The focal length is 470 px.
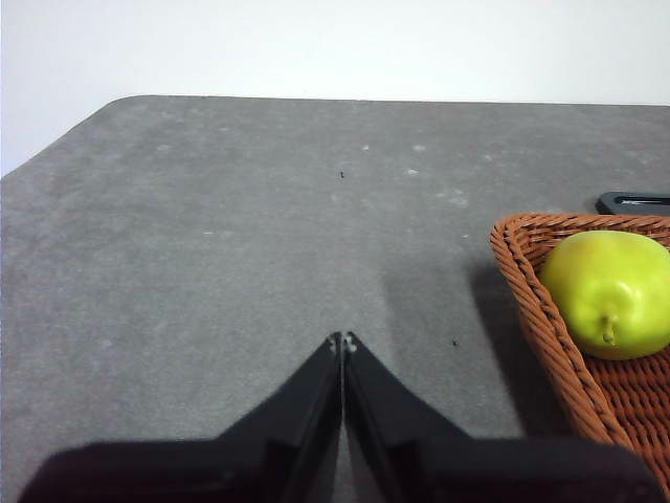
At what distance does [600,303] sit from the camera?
23.4 cm

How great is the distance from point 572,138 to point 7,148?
83.5 cm

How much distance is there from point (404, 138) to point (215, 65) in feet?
1.012

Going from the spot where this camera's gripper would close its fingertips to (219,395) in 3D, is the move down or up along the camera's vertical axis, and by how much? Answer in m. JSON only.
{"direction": "down", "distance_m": 0.052}

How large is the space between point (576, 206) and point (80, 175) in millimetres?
494

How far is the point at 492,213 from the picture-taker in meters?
0.442

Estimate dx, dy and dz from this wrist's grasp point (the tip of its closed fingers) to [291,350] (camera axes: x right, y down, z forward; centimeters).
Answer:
(-3.1, 3.3, 15.9)

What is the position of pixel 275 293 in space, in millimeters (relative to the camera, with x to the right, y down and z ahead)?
(-47, 30, 336)

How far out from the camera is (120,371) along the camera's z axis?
0.900ft

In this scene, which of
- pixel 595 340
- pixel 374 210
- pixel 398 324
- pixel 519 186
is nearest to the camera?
pixel 595 340

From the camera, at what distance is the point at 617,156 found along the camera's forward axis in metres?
0.561

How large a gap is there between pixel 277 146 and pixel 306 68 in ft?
0.633

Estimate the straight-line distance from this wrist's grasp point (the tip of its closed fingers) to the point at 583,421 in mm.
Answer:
109

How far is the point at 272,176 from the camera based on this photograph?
0.498 m

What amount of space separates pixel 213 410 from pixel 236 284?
0.109 m

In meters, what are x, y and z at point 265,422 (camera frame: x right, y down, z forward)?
(-0.014, 0.030, 0.084)

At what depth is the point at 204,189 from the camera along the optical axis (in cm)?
46.9

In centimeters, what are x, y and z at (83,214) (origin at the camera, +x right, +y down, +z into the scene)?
(-22.9, -3.4, 42.3)

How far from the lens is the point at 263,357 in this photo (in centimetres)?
28.6

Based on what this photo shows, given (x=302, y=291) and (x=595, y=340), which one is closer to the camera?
(x=595, y=340)

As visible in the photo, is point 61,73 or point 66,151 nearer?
point 66,151

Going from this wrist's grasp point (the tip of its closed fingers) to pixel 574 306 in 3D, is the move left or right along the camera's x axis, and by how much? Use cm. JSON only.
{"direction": "right", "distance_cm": 11.7}

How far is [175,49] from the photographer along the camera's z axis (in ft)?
2.237

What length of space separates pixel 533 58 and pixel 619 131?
163mm

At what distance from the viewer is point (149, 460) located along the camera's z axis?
0.178 ft

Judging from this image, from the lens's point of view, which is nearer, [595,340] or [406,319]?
[595,340]

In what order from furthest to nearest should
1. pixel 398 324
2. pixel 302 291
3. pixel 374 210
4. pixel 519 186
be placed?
pixel 519 186 → pixel 374 210 → pixel 302 291 → pixel 398 324
